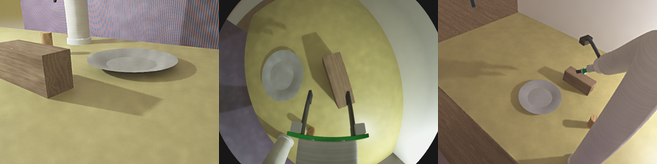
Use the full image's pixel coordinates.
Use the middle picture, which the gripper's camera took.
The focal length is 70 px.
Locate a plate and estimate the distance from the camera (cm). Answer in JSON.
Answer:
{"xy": [282, 75], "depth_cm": 26.2}

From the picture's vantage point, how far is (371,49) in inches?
11.59

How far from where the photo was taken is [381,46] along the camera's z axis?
300mm

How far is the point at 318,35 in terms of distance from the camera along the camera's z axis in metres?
0.275

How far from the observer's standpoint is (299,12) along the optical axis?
0.865 feet

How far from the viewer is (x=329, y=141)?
0.213ft

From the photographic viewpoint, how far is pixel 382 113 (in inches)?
12.01

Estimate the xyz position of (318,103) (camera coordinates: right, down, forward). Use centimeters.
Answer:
(-4.0, 8.1, 27.9)

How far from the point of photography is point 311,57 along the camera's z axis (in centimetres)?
27.5

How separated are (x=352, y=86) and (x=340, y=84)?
0.100 metres

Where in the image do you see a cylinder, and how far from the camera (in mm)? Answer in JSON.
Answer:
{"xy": [311, 131], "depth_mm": 242}

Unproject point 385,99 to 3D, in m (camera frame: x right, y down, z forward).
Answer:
(0.297, 0.094, 0.305)

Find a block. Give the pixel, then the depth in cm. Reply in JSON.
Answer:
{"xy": [337, 78], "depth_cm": 21.1}

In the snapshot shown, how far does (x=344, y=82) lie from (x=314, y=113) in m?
0.174

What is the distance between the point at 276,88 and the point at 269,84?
0.140 ft

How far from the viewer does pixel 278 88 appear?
26.1 cm

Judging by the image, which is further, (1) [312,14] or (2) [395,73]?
(2) [395,73]

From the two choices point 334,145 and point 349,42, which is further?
point 349,42

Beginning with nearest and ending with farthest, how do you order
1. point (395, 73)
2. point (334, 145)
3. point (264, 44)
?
point (334, 145) → point (264, 44) → point (395, 73)

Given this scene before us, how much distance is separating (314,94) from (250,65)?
1.342 ft
